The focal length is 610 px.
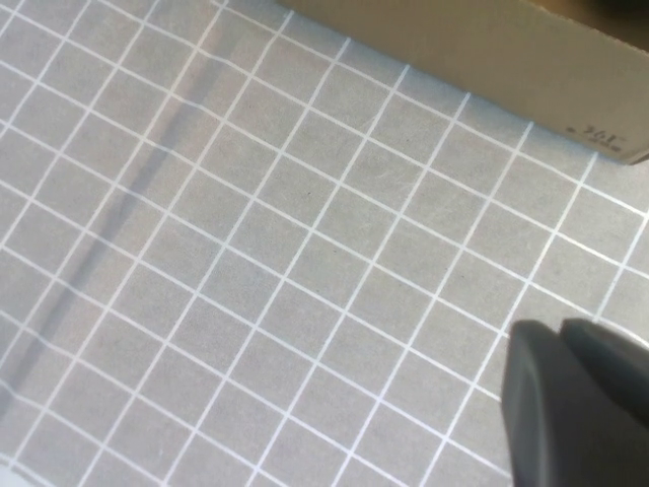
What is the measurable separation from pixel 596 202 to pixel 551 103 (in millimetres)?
78

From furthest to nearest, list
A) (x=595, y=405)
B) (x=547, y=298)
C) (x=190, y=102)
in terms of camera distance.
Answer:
(x=190, y=102)
(x=547, y=298)
(x=595, y=405)

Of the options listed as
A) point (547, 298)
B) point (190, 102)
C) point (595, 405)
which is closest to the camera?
point (595, 405)

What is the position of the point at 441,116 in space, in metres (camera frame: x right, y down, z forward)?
(0.090, -0.096, 0.437)

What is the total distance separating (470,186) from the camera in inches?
16.80

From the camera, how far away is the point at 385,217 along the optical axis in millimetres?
427

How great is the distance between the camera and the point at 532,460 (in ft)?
0.328

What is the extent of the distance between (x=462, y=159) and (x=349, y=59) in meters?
0.112

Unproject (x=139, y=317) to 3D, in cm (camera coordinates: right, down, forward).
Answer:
(-12.2, 4.6, 42.4)

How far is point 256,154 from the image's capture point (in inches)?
17.36

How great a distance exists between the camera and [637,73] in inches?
12.48

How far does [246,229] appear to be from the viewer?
43.1cm

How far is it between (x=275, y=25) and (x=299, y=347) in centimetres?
23.9

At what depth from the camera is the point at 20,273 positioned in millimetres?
435

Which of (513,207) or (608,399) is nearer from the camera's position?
(608,399)

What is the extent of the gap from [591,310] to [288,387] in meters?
0.206

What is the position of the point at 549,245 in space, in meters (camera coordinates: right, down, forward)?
(0.158, -0.004, 0.415)

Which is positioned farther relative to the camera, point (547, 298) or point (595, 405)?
point (547, 298)

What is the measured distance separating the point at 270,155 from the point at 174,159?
0.228 ft

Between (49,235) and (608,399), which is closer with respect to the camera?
(608,399)

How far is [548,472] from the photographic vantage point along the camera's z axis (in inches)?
2.93

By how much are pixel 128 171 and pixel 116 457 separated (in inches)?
7.77

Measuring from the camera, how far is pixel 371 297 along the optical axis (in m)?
0.417
